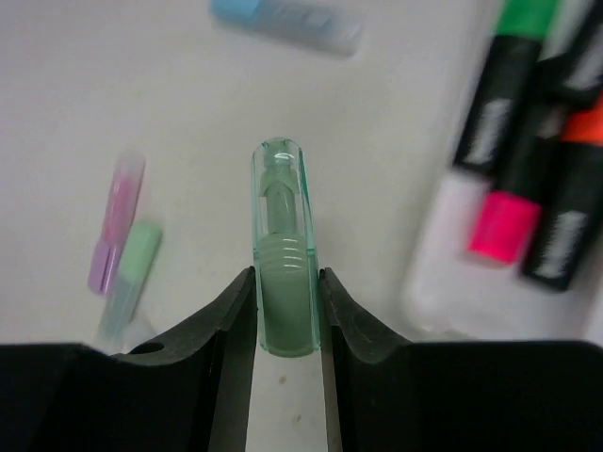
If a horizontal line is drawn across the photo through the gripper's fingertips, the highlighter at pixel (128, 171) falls above it.
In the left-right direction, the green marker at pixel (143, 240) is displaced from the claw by 116 mm left.
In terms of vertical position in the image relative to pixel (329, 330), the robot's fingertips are further up.
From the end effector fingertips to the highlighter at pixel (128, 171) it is 217 mm.
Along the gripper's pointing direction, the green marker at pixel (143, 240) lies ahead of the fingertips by 94 mm.
